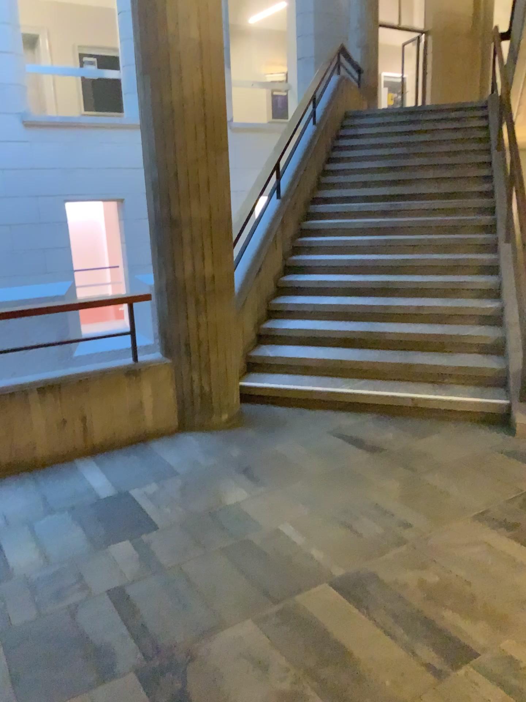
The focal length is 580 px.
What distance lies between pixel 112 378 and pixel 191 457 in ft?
2.33

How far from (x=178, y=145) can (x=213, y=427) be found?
1.83 meters

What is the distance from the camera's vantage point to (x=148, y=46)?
3355 mm

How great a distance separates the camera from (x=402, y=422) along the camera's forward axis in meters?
3.97

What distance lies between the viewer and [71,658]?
6.56ft

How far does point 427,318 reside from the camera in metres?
4.75

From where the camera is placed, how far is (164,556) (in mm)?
2543

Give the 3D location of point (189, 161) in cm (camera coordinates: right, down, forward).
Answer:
(-43, -108, 348)

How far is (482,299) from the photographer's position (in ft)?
15.5

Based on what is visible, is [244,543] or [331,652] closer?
[331,652]

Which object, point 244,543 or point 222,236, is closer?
point 244,543

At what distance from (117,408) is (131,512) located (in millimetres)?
956

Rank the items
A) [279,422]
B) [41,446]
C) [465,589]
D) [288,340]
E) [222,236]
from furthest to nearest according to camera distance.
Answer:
1. [288,340]
2. [279,422]
3. [222,236]
4. [41,446]
5. [465,589]

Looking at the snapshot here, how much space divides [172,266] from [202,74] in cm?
113

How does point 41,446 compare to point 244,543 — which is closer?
point 244,543

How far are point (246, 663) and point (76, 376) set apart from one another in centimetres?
211

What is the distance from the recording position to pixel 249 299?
477 cm

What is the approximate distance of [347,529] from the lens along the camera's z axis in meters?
2.72

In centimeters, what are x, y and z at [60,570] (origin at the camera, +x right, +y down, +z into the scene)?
(-85, 96, 247)

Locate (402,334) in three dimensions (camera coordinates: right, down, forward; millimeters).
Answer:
(1119, -69, 4629)

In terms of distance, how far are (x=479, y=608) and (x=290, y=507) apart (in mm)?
1027

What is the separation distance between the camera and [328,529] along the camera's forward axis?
8.94 feet

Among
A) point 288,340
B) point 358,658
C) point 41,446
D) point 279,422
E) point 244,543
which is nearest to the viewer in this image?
point 358,658
